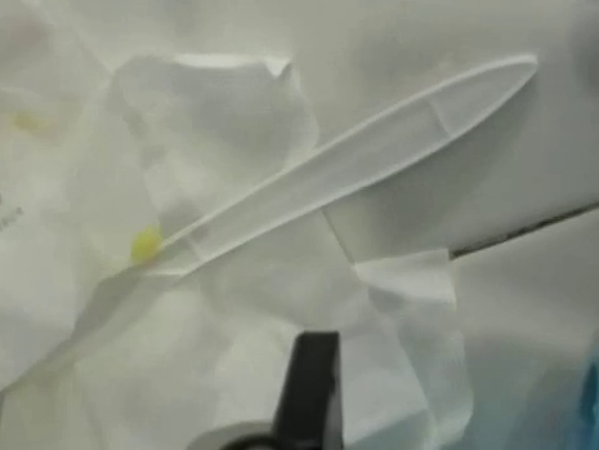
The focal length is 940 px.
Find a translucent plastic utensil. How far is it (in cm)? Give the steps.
Location: (441, 114)
Endpoints: (144, 270), (536, 65)
Apparent span = √((536 - 144)² + (270 - 65)²) = 442 px
True span ≈ 9.5 cm
Distance = focal length · true span / apparent span = 940 · 9.5 / 442 = 20.2 cm
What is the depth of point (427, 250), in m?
0.203
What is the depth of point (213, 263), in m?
0.209
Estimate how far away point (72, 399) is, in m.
0.218
